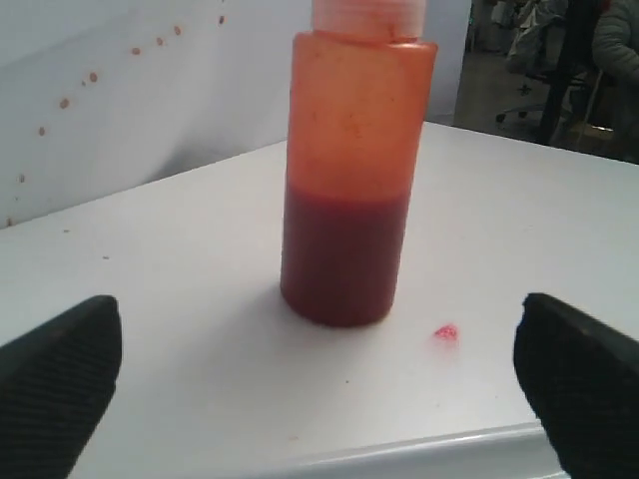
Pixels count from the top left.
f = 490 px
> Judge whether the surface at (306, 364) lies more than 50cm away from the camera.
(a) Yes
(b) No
(b) No
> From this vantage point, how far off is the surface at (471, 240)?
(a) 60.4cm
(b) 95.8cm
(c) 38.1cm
(c) 38.1cm
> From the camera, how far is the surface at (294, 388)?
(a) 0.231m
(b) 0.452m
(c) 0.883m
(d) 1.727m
(a) 0.231m
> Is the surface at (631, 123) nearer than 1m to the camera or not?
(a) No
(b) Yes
(a) No
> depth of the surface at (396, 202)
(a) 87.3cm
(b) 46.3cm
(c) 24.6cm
(c) 24.6cm
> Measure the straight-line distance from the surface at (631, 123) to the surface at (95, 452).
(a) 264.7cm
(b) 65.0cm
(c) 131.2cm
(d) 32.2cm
(a) 264.7cm
